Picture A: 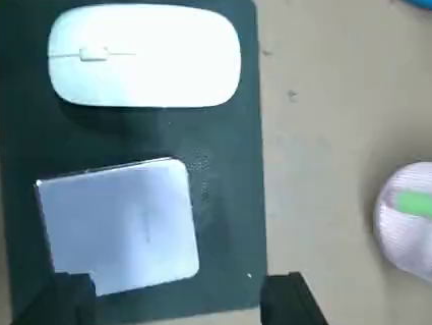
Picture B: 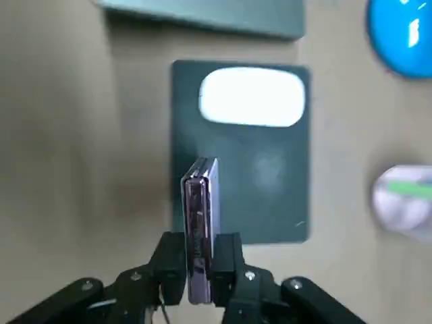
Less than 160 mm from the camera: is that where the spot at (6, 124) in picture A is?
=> no
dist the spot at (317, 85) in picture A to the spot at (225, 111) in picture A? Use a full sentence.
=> Between the spot at (317, 85) in picture A and the spot at (225, 111) in picture A, the distance is 68 mm.
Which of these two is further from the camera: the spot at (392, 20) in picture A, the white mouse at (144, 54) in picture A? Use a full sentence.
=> Comparing the white mouse at (144, 54) in picture A and the spot at (392, 20) in picture A, the more distant object is the spot at (392, 20) in picture A.
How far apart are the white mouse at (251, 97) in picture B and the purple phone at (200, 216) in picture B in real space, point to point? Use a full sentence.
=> The distance separating the white mouse at (251, 97) in picture B and the purple phone at (200, 216) in picture B is roughly 191 mm.
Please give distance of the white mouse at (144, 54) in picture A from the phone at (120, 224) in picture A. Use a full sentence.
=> The direct distance between the white mouse at (144, 54) in picture A and the phone at (120, 224) in picture A works out to 101 mm.
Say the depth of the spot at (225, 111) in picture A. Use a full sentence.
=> The spot at (225, 111) in picture A lies at roughly 257 mm from the camera.
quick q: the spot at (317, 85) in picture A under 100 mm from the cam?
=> no
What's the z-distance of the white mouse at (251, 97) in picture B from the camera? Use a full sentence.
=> The distance between the lens and the white mouse at (251, 97) in picture B is 280 mm.
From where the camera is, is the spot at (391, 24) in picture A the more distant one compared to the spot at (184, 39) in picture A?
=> yes
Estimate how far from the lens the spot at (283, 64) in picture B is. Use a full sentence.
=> The spot at (283, 64) in picture B lies at roughly 306 mm from the camera.
